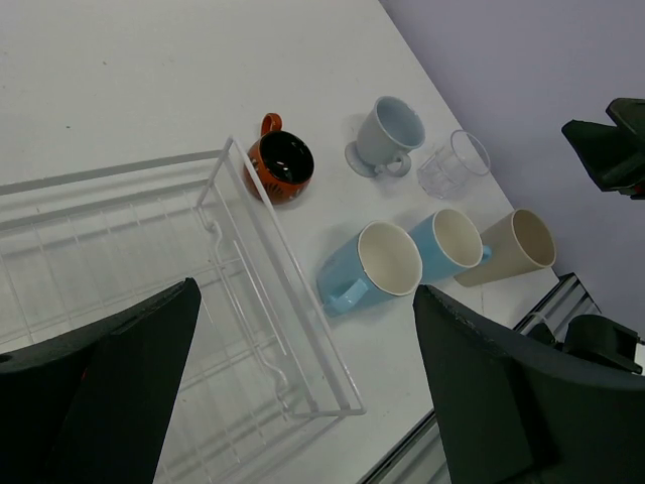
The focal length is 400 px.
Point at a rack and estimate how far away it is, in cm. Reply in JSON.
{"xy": [267, 383], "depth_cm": 40.9}
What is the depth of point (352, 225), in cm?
55.0
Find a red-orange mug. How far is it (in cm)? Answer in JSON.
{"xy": [280, 158], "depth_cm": 50.4}
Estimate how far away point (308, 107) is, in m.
0.602
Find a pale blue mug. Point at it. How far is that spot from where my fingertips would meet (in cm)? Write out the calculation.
Where the fingertips would meet: pixel (305, 291), depth ~ 14.9 cm
Pale blue mug: pixel (366, 281), depth ~ 38.5 cm
Ahead = object depth - fingertip depth = 38.5 - 14.9 = 23.6 cm
Right of the fingertips ~ 5.0 cm
Down from the fingertips ~ 1.9 cm
Distance = sqrt(ahead**2 + right**2 + down**2) = sqrt(23.6**2 + 5.0**2 + 1.9**2) = 24.2 cm
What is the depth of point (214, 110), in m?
0.514
